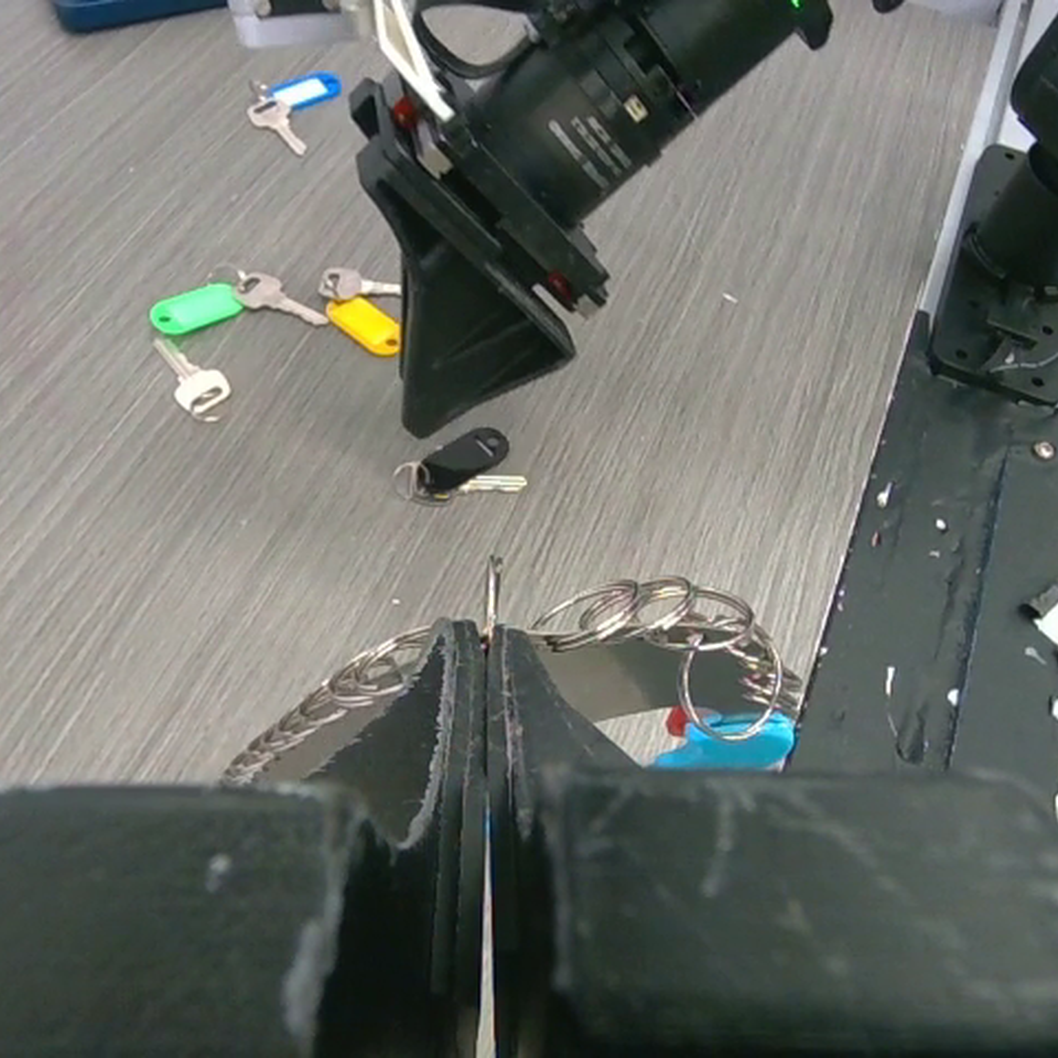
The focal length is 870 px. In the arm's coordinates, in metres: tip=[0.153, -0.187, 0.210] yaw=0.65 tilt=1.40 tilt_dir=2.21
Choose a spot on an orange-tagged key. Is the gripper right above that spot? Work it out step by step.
Orange-tagged key: pixel (355, 318)
Spot straight below the gripper: (463, 850)
Offset right in the image ~ -0.058 m
Offset up in the image ~ 0.255 m
Image right, in the arm's axes = (cos(yaw), sin(yaw)) = (cos(0.65), sin(0.65)) = (0.796, 0.605)
Image up, in the arm's axes = (-sin(yaw), cos(yaw)) = (-0.605, 0.796)
Move = offset right * image right + offset up * image up = -0.058 * (0.796, 0.605) + 0.255 * (-0.605, 0.796) = (-0.200, 0.168) m
Target = tip + move = (0.153, -0.187) + (-0.200, 0.168) = (-0.047, -0.019) m
Length of the move = sqrt((-0.200)**2 + 0.168**2) = 0.261 m
Lined up (within 0.02 m)? 0.261 >= 0.02, so no
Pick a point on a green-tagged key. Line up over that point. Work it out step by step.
Green-tagged key: pixel (214, 303)
Spot straight below the gripper: (463, 850)
Offset right in the image ~ -0.130 m
Offset up in the image ~ 0.261 m
Image right, in the arm's axes = (cos(yaw), sin(yaw)) = (cos(0.65), sin(0.65)) = (0.796, 0.605)
Image up, in the arm's axes = (-sin(yaw), cos(yaw)) = (-0.605, 0.796)
Move = offset right * image right + offset up * image up = -0.130 * (0.796, 0.605) + 0.261 * (-0.605, 0.796) = (-0.261, 0.129) m
Target = tip + move = (0.153, -0.187) + (-0.261, 0.129) = (-0.108, -0.058) m
Length of the move = sqrt((-0.261)**2 + 0.129**2) = 0.291 m
Already lined up (within 0.02 m)? 0.291 >= 0.02, so no
